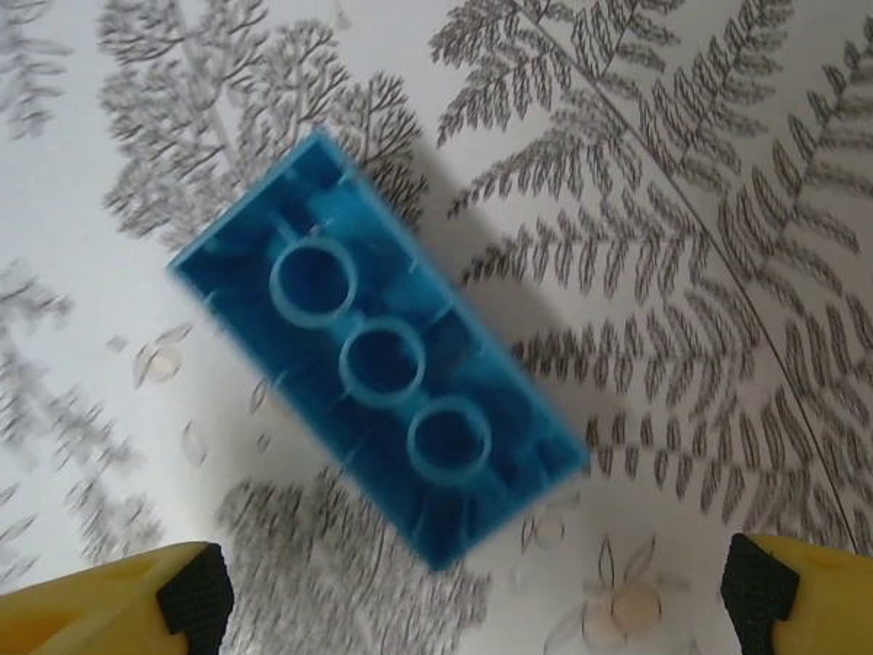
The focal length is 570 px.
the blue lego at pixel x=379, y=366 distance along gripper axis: 0.012 metres
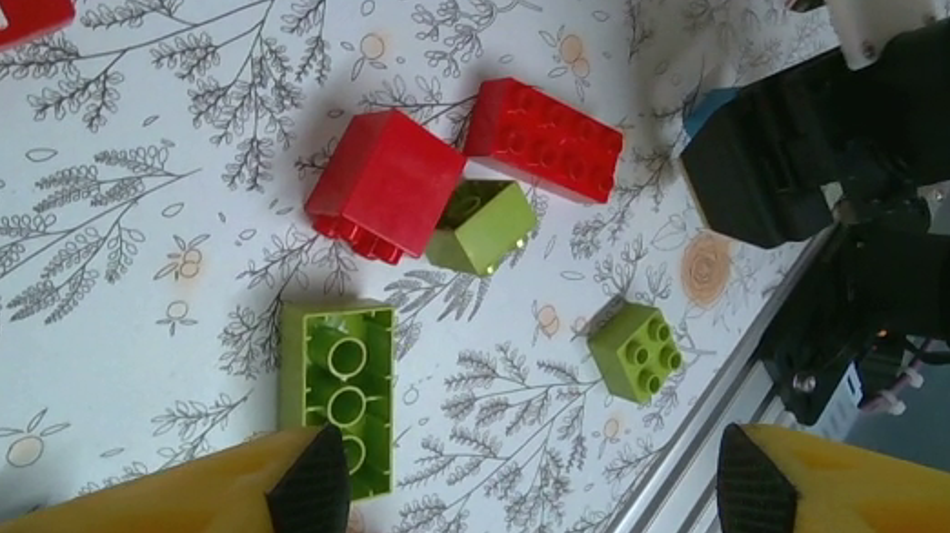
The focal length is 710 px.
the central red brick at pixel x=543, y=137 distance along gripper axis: 0.190 metres
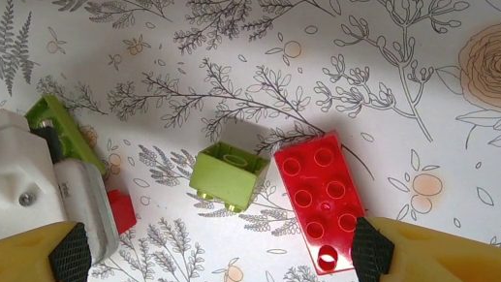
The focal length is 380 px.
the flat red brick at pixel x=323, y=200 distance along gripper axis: 0.072 metres
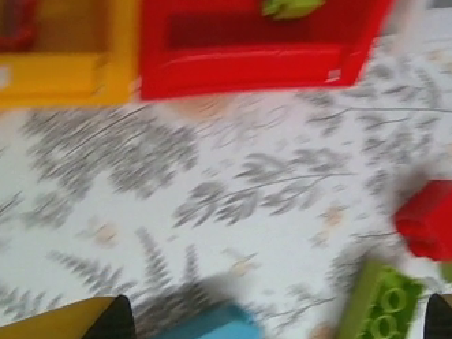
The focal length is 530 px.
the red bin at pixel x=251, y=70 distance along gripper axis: 0.178 metres
